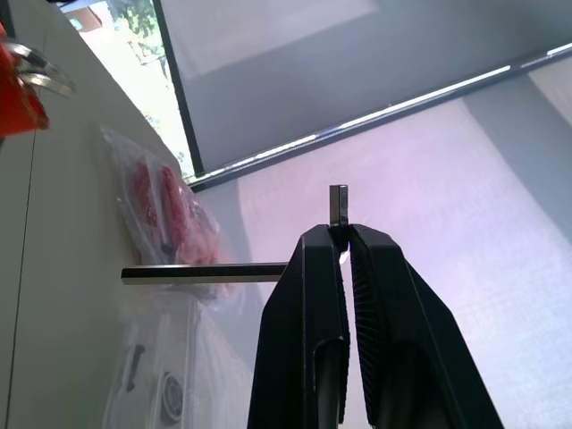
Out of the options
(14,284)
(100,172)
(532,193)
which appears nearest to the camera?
(14,284)

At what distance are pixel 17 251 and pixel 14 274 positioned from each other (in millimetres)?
18

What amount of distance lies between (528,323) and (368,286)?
0.73 meters

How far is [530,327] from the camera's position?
0.63 m

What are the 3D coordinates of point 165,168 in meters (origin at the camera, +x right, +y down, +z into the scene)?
(-0.153, -0.061, 0.465)

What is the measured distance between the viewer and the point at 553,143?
788 millimetres

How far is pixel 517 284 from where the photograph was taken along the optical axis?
67.0 centimetres

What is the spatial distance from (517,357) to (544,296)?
0.421 feet

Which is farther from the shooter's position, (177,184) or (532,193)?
(532,193)

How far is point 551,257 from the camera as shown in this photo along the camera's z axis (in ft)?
2.22

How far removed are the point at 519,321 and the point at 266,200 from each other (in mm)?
566

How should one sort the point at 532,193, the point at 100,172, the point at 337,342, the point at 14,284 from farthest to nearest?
1. the point at 532,193
2. the point at 100,172
3. the point at 14,284
4. the point at 337,342

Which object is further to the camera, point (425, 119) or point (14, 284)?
point (425, 119)

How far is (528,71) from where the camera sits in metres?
0.85

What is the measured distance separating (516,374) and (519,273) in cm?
18.6

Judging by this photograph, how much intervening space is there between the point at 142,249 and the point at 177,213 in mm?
75

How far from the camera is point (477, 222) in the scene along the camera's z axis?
74.5 cm

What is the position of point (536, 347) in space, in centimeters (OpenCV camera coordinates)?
(44.9, 23.3, 61.6)

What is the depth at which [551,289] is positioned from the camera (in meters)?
0.65

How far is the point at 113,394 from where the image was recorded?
278 millimetres

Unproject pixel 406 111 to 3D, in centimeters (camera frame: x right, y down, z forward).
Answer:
(30.3, -25.2, 85.8)

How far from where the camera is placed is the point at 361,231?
0.09 metres
